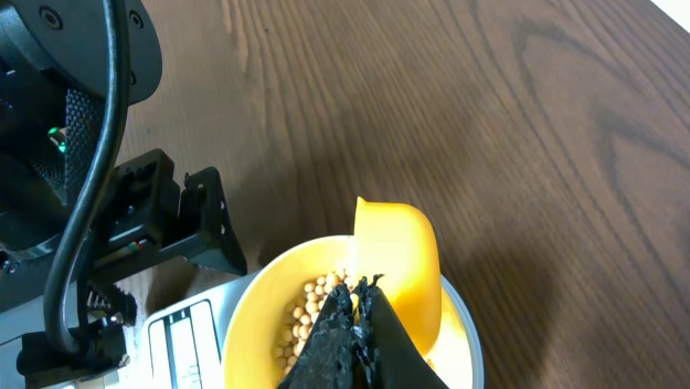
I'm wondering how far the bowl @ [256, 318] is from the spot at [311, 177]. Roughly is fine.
My estimate is 13 cm.

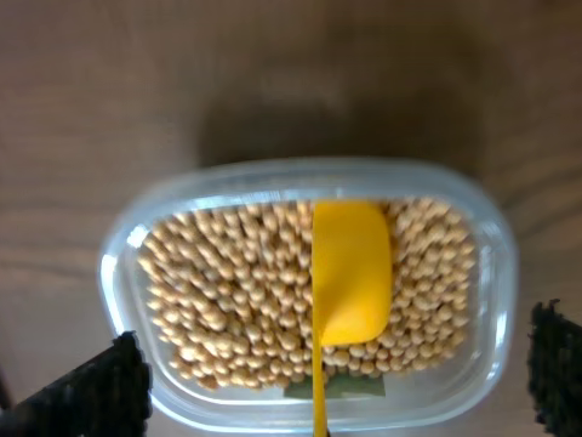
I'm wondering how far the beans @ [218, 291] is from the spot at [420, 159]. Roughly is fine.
My estimate is 12 cm.

